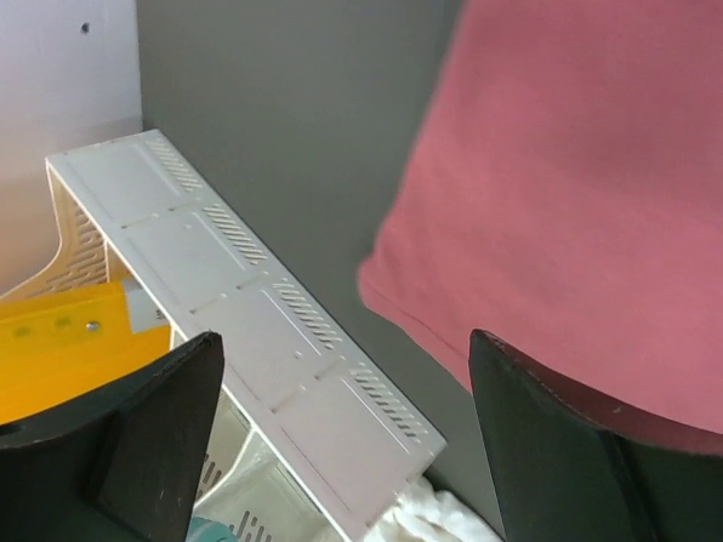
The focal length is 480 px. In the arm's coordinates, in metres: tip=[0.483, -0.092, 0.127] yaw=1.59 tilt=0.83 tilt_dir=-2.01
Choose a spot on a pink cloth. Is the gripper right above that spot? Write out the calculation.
Pink cloth: at (554, 223)
Where the gripper would land: (504, 239)
Error right in the image ≈ 0.020 m
Error up in the image ≈ 0.014 m
Image right, in the arm's axes = (cos(yaw), sin(yaw)) = (cos(1.59), sin(1.59)) = (-0.019, 1.000)
Image up, in the arm's axes = (-sin(yaw), cos(yaw)) = (-1.000, -0.019)
Move = error right * image right + error up * image up = 0.020 * (-0.019, 1.000) + 0.014 * (-1.000, -0.019) = (-0.014, 0.020) m
Goal = tip + move = (0.483, -0.092) + (-0.014, 0.020) = (0.469, -0.072) m
Length of the move = sqrt((-0.014)^2 + 0.020^2) = 0.024 m
Lined up (within 0.02 m)? 0.024 >= 0.02, so no
